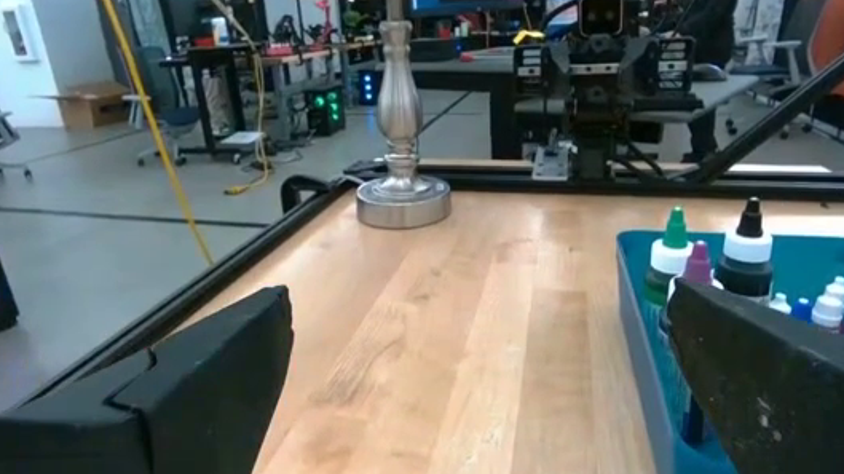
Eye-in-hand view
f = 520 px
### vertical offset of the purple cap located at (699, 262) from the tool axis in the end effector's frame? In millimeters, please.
Move the gripper 72 mm down.

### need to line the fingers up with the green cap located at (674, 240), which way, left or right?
Easy: right.

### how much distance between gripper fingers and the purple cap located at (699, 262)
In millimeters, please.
224 mm.

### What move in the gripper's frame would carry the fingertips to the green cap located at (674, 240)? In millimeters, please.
Move 146 mm right, 78 mm down and 206 mm forward.

